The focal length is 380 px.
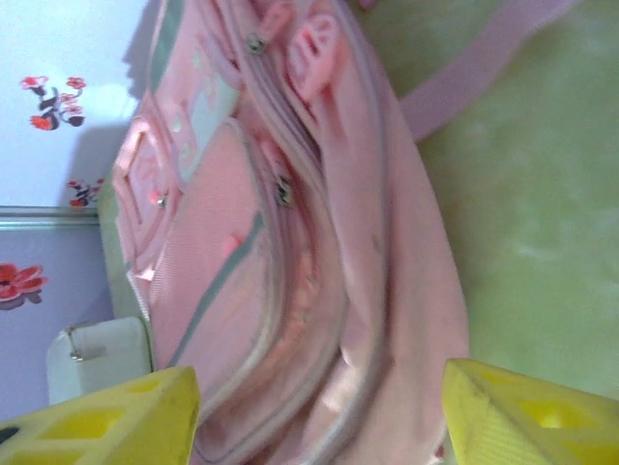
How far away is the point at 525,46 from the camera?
169mm

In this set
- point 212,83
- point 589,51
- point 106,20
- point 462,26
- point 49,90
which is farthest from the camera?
point 49,90

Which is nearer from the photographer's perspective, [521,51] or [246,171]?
[521,51]

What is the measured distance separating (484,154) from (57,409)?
18.9 centimetres

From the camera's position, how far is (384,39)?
224 mm

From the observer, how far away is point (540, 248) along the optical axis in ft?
0.549

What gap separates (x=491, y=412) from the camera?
0.068 meters

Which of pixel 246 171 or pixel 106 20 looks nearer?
pixel 246 171

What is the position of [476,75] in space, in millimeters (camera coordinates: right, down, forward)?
(82, -78, 186)

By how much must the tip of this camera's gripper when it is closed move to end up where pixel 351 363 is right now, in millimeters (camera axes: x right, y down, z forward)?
(16, 22, 76)

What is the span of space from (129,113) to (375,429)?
54.5 cm

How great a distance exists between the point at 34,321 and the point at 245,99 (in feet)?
2.122

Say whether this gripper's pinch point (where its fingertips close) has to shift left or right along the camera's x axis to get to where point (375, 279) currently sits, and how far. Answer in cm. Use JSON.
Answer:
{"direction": "right", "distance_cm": 2.6}

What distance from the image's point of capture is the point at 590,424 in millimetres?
63

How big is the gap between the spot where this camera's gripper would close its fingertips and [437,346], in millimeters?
82

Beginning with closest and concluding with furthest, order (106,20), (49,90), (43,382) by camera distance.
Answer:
(106,20) < (49,90) < (43,382)

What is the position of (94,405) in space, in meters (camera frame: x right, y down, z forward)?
(-0.042, 0.033, 0.072)

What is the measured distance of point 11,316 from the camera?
0.628m

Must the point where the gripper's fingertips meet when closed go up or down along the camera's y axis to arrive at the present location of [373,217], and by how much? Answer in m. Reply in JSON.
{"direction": "up", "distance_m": 0.043}

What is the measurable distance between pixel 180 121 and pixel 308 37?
0.166m

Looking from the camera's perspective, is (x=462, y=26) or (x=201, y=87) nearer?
(x=462, y=26)

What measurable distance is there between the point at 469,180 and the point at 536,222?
3.7 centimetres

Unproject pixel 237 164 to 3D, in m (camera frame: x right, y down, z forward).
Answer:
(-0.046, -0.042, 0.231)

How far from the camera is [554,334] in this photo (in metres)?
0.164

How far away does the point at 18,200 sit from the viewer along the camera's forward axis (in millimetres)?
659

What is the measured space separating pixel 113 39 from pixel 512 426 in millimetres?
522

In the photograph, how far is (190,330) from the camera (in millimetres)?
297
